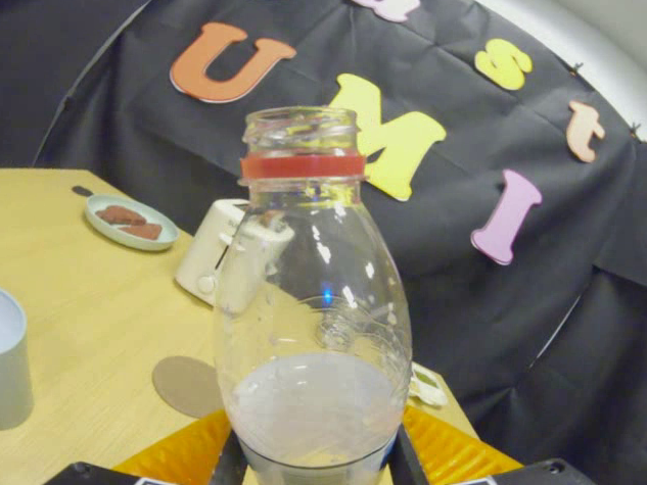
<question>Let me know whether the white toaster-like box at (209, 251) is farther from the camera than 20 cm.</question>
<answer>yes</answer>
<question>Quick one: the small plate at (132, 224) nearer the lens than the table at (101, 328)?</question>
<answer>no</answer>
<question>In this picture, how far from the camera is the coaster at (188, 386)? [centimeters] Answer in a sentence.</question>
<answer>The coaster at (188, 386) is at a depth of 30.6 cm.</answer>
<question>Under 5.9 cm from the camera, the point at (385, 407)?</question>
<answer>no</answer>
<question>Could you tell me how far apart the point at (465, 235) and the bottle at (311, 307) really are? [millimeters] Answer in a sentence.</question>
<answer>The estimated distance from the bottle at (311, 307) to the point at (465, 235) is 838 mm.</answer>
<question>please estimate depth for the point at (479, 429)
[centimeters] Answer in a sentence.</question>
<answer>The distance from the camera to the point at (479, 429) is 83.7 cm.</answer>
